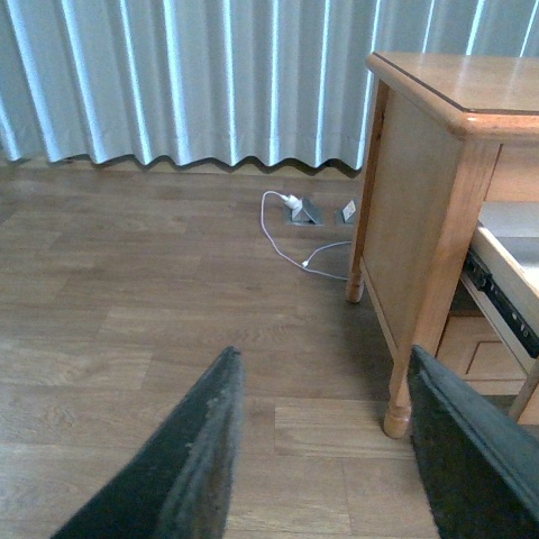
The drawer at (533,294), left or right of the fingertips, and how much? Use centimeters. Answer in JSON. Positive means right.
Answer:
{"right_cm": 22}
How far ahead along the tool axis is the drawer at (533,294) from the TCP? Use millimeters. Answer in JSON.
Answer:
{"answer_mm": 254}
